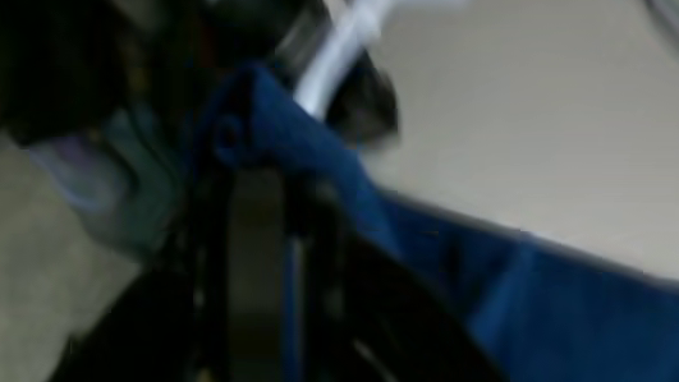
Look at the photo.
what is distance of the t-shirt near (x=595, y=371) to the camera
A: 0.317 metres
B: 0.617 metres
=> A
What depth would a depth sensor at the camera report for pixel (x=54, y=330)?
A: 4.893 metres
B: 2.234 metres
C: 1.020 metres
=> C
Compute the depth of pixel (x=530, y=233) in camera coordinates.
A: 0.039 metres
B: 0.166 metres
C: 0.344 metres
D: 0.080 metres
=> C
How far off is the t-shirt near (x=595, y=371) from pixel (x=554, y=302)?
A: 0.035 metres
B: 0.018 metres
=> A
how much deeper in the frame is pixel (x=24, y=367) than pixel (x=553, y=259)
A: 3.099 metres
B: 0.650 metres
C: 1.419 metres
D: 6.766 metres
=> B
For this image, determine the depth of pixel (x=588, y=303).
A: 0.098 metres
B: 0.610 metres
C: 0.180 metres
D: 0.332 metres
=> D
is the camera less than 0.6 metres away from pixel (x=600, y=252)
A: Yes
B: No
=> A
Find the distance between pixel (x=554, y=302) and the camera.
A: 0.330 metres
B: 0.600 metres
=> A
